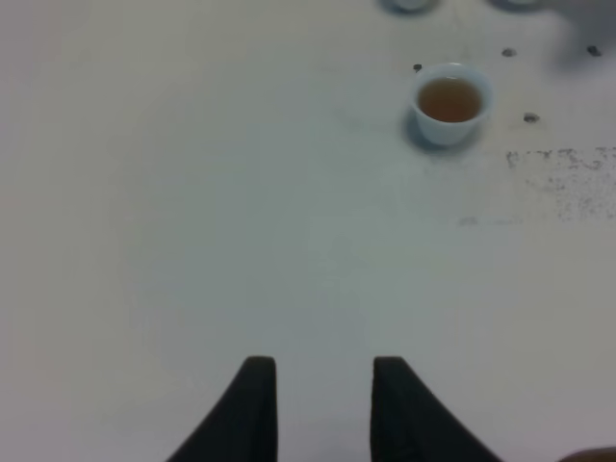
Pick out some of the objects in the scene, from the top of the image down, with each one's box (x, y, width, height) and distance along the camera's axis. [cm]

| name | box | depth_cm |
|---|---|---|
| small white cup | [412, 64, 82, 82] | 40.3 |
| brown object | [418, 78, 64, 45] | 41.5 |

